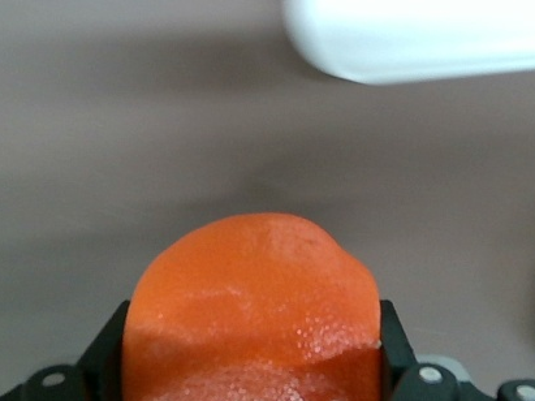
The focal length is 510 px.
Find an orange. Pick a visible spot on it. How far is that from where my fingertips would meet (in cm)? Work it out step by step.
Where the fingertips would meet: pixel (256, 321), depth ≈ 16.4 cm
Orange: pixel (250, 340), depth ≈ 11.5 cm
Ahead = object depth - fingertip depth = 11.5 - 16.4 = -4.9 cm
Right of the fingertips ≈ 0.2 cm
Down from the fingertips ≈ -1.4 cm
Straight-line distance = sqrt(ahead^2 + right^2 + down^2) = sqrt((-4.9)^2 + 0.2^2 + (-1.4)^2) = 5.1 cm
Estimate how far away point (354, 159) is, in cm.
27.8
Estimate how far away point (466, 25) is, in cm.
26.6
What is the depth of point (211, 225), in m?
0.149
